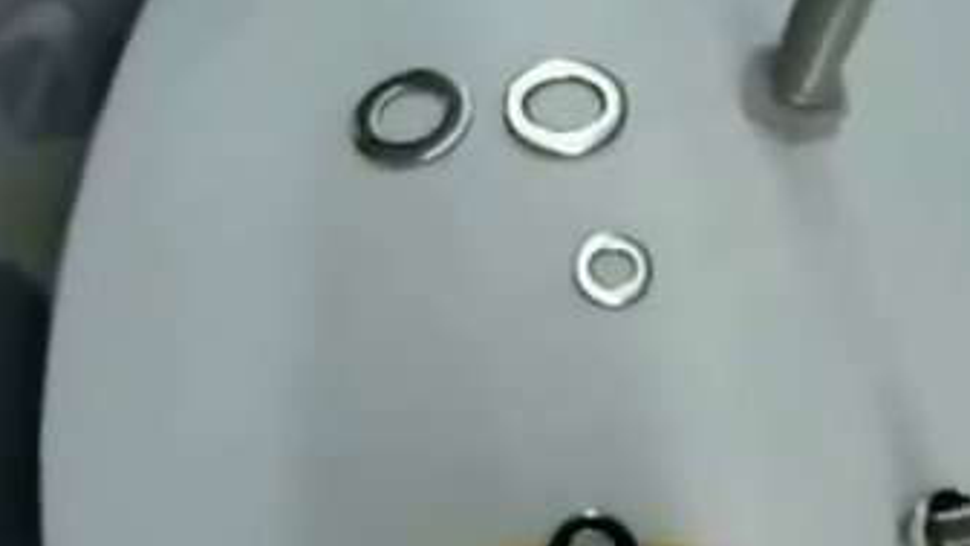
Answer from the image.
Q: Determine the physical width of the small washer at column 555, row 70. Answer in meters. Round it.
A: 0.03
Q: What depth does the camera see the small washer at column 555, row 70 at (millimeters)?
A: 171
